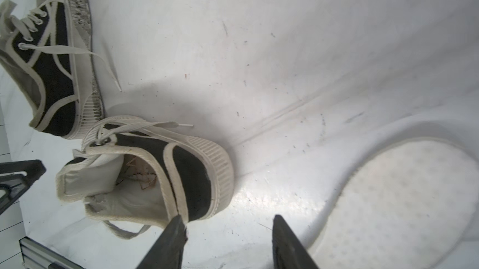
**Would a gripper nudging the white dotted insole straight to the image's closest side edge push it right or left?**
right

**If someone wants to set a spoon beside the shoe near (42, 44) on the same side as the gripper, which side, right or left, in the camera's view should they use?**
right

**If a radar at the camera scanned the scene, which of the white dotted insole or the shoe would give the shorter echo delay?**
the white dotted insole

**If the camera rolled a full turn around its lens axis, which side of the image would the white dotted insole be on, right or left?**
right

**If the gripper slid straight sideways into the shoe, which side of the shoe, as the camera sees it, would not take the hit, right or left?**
left

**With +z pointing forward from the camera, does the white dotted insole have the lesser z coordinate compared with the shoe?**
yes

